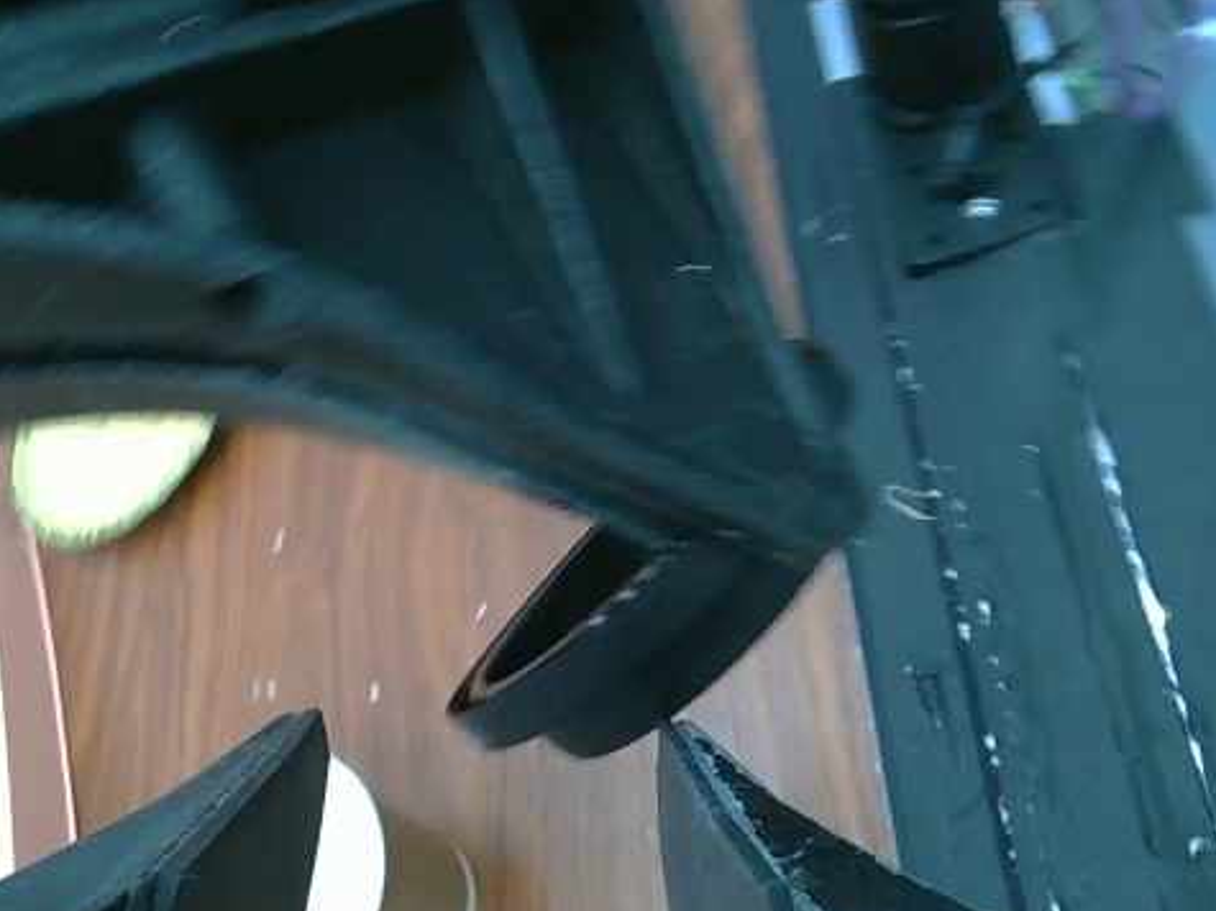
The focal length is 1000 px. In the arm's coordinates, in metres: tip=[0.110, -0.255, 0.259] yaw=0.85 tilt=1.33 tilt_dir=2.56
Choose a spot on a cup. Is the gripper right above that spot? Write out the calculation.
Cup: at (362, 891)
Spot straight below the gripper: (488, 740)
Error right in the image: about -0.137 m
Error up in the image: about 0.007 m, ignoring height (the point only appears below the landing spot because of the viewpoint)
Image right, in the arm's axes = (cos(yaw), sin(yaw)) = (cos(0.85), sin(0.85)) = (0.660, 0.751)
Image up, in the arm's axes = (-sin(yaw), cos(yaw)) = (-0.751, 0.660)
Move = error right * image right + error up * image up = -0.137 * (0.660, 0.751) + 0.007 * (-0.751, 0.660) = (-0.096, -0.098) m
New position = tip + move = (0.110, -0.255) + (-0.096, -0.098) = (0.014, -0.353) m
Length of the move = sqrt((-0.096)^2 + (-0.098)^2) = 0.137 m
Lined up (within 0.02 m)? 0.137 >= 0.02, so no
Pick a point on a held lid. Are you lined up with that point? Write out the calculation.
Held lid: at (618, 658)
Spot straight below the gripper: (488, 740)
Error right in the image: about 0.023 m
Error up in the image: about 0.007 m
Image right, in the arm's axes = (cos(yaw), sin(yaw)) = (cos(0.85), sin(0.85)) = (0.660, 0.751)
Image up, in the arm's axes = (-sin(yaw), cos(yaw)) = (-0.751, 0.660)
Move = error right * image right + error up * image up = 0.023 * (0.660, 0.751) + 0.007 * (-0.751, 0.660) = (0.010, 0.022) m
New position = tip + move = (0.110, -0.255) + (0.010, 0.022) = (0.120, -0.233) m
Length of the move = sqrt(0.010^2 + 0.022^2) = 0.024 m
Lined up (within 0.02 m)? 0.024 >= 0.02, so no
